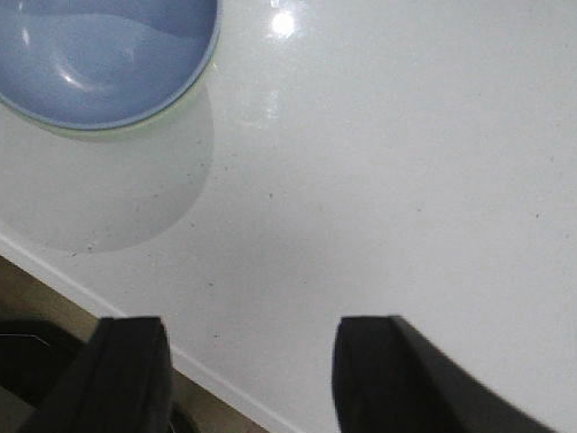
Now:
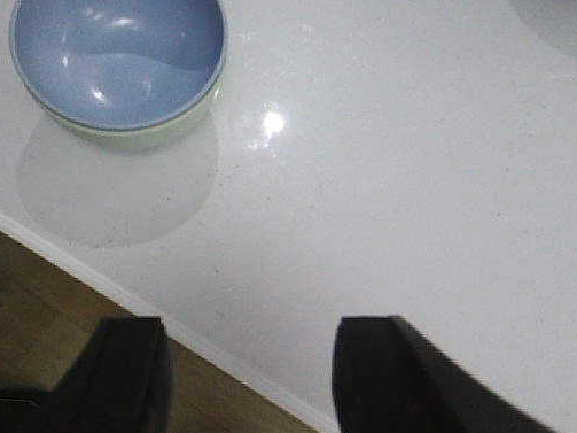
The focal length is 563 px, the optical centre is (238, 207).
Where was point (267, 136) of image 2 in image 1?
[271, 115]
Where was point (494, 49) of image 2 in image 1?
[548, 2]
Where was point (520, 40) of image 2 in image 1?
out of view
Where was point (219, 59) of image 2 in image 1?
[212, 35]
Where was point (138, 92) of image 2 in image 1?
[117, 64]
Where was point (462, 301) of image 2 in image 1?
[490, 318]
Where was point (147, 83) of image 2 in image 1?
[128, 52]
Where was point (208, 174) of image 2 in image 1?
[201, 164]
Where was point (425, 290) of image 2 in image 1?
[447, 305]
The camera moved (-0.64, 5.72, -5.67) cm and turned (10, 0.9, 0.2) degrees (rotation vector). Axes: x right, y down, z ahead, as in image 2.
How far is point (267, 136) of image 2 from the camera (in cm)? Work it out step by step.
In image 1: (271, 115)
Lens distortion: small
Corrected for the turn = (271, 115) rotated by (-10, -0.9, -0.2) degrees = (262, 214)
Disparity in y = 214 - 136 = 78 px
Pixels from centre = 214 - 207 = 7 px
Depth = (focal length · move down - pixels from centre · move ahead) / disparity = (563 · 5.72 - 7 · (-5.67)) / 78 = (3220.36 - (-39.69)) / 78 = 3260.05 / 78 = 41.8 cm
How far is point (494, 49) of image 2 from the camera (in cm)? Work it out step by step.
In image 1: (548, 2)
Lens distortion: small
Corrected for the turn = (548, 2) rotated by (-10, -0.9, -0.2) degrees = (522, 108)
Disparity in y = 108 - 49 = 59 px
Pixels from centre = 108 - 207 = -99 px
Depth = (focal length · move down - pixels from centre · move ahead) / disparity = (563 · 5.72 - (-99) · (-5.67)) / 59 = (3220.36 - 561.33) / 59 = 2659.03 / 59 = 45.1 cm
